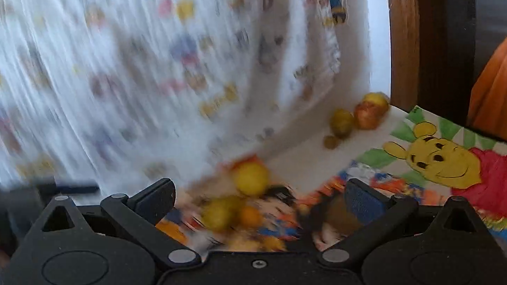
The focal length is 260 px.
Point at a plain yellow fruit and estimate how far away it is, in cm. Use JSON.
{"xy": [251, 177], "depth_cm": 41.9}
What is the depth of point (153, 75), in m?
0.330
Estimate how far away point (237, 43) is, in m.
0.380
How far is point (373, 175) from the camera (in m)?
0.423
